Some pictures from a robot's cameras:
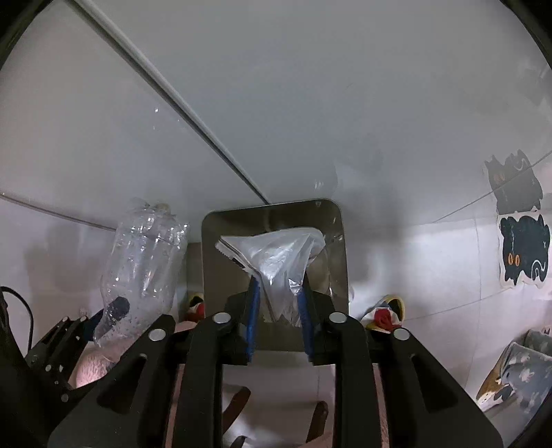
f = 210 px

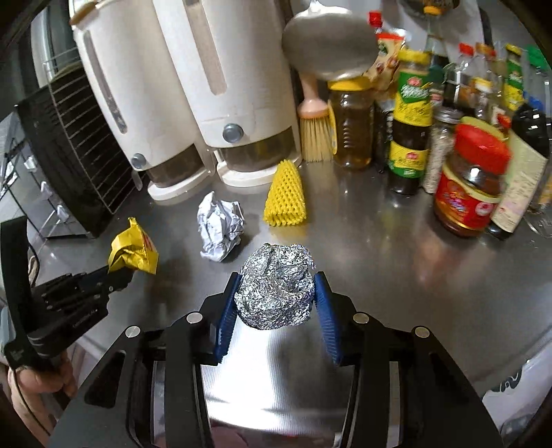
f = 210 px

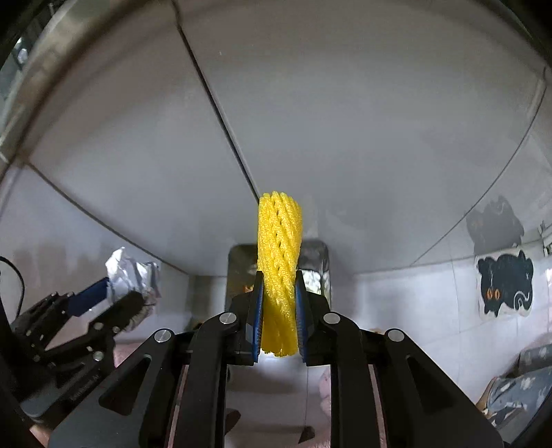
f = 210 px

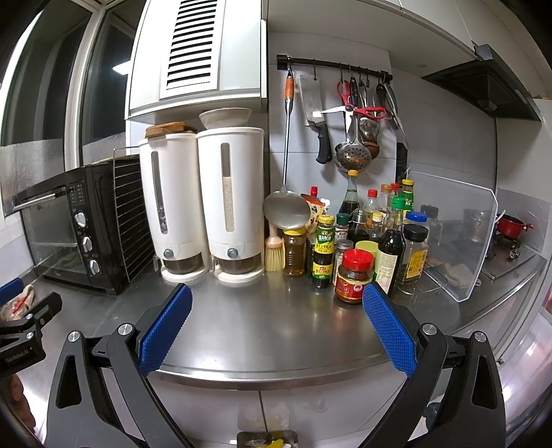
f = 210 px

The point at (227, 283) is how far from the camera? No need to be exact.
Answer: About 55 cm
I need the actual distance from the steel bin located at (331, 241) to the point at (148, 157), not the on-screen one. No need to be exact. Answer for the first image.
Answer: About 22 cm
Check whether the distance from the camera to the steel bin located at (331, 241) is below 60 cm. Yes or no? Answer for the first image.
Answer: Yes
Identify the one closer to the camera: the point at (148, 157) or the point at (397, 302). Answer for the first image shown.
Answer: The point at (148, 157)
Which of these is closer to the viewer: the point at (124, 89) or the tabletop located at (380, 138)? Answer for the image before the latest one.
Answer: The point at (124, 89)
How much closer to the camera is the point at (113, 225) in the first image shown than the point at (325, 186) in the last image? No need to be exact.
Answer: 30 cm
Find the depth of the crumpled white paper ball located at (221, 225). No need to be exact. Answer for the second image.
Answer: About 21 cm
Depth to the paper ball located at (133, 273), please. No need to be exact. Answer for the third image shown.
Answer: About 14 cm
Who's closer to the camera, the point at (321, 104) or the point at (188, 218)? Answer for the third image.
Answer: The point at (321, 104)
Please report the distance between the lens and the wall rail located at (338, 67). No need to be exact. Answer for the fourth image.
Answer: About 51 cm
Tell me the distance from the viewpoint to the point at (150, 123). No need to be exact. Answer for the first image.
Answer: About 10 cm
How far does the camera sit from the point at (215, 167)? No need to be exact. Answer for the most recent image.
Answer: About 45 cm
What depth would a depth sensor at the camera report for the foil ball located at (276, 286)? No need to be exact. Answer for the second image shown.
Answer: About 11 cm
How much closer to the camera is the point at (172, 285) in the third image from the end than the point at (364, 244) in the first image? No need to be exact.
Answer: 35 cm
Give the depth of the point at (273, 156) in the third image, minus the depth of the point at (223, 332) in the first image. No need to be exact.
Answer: 14 cm
